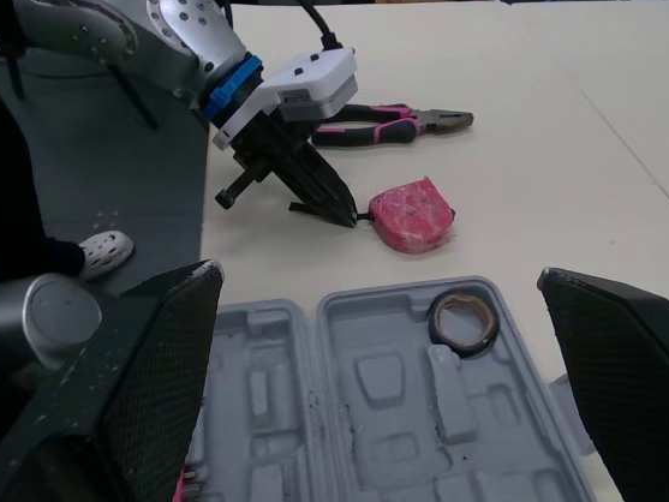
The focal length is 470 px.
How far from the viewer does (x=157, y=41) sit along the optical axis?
28.7 centimetres

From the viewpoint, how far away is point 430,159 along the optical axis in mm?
413

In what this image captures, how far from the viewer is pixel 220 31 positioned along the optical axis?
1.017 feet

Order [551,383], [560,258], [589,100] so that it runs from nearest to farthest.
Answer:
[551,383] < [560,258] < [589,100]

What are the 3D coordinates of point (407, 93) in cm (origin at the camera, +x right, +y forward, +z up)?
(7.6, 48.1, 16.4)

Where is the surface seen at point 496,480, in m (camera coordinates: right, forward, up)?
(0.082, 0.234, -0.117)

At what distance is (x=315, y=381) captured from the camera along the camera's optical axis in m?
0.266

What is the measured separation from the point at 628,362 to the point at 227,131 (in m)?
0.276

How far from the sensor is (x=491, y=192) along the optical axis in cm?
38.5

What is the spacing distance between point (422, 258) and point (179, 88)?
8.10 inches

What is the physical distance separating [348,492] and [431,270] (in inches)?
6.32

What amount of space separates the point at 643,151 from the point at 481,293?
0.848 ft

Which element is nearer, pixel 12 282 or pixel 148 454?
pixel 148 454

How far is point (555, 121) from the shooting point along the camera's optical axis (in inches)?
17.80

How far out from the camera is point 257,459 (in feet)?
0.804

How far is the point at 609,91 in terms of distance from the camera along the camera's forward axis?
19.23 inches

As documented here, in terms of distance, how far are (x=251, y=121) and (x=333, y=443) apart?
199mm

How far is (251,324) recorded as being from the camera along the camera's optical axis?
11.42 inches

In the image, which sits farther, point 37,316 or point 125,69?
point 37,316

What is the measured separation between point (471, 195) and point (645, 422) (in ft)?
1.085

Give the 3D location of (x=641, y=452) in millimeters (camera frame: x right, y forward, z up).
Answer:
(47, 70, -31)

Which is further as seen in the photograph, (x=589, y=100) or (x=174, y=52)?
(x=589, y=100)

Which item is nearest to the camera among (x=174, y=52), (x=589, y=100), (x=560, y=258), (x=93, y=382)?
(x=93, y=382)
